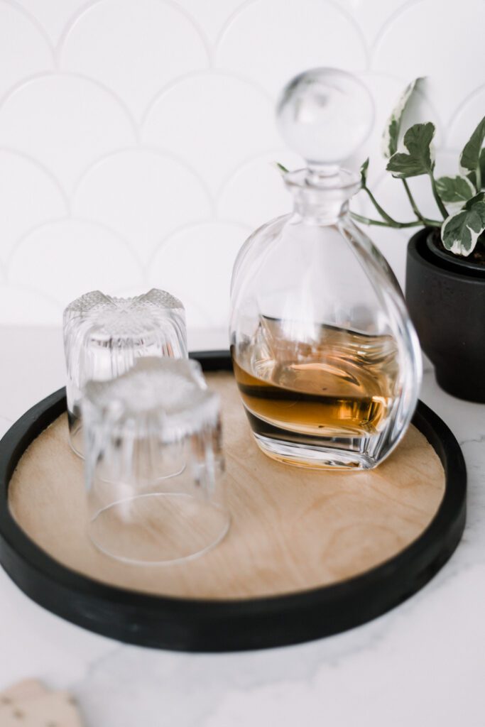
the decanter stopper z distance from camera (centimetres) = 66
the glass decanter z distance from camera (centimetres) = 74
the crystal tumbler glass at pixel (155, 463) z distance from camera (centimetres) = 71
